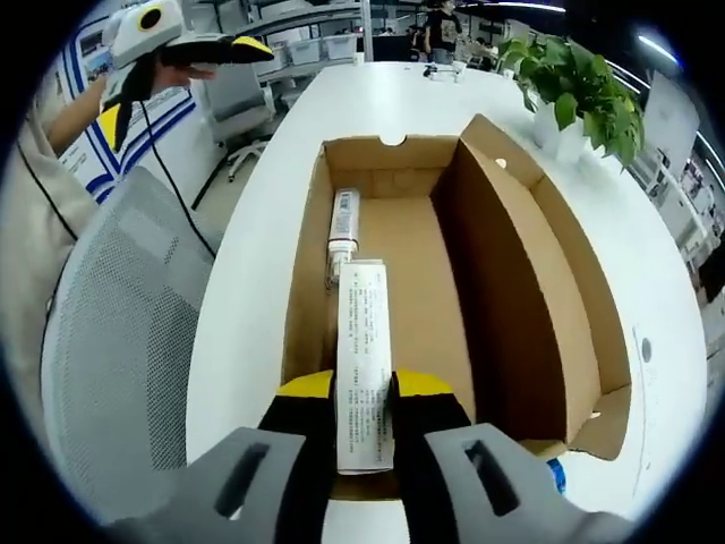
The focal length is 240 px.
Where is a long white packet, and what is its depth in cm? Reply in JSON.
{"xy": [363, 351], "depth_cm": 11.2}
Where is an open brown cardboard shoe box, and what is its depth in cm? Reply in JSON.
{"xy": [425, 266], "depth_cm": 23.5}
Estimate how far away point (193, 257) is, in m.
0.25
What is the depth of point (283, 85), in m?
1.93
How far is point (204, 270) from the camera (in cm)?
26.5
